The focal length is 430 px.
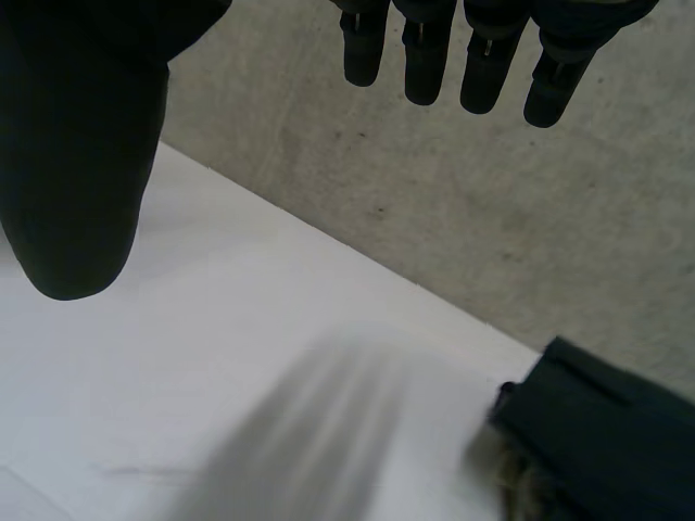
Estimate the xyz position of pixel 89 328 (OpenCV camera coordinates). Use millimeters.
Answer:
(-173, 49, 290)

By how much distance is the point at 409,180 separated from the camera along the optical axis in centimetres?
64.9

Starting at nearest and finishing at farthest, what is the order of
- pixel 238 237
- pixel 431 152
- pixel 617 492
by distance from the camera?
pixel 617 492, pixel 238 237, pixel 431 152

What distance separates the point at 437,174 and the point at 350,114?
16.1cm

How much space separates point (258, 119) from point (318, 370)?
480 millimetres

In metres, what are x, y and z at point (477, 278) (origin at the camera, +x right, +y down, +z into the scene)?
(0.204, 0.033, 0.653)

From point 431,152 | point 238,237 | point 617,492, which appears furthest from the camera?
point 431,152

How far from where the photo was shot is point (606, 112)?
554 mm

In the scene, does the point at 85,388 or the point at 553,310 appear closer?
the point at 85,388

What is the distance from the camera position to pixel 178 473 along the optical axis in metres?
0.23

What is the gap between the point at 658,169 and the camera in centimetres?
55.2

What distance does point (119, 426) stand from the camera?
237mm

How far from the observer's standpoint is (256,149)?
711mm

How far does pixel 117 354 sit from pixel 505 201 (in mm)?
529

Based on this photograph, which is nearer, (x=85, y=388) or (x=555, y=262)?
(x=85, y=388)

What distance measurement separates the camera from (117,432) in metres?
0.23

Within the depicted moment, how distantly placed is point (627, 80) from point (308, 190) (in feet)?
1.52

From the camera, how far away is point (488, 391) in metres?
0.46

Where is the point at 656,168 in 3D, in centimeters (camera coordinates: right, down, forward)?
(40.8, -11.5, 55.2)

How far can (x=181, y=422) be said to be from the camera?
0.842 ft

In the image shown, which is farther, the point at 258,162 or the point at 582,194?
the point at 258,162

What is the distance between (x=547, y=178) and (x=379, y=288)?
28.0 cm

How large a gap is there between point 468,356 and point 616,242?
10.70 inches
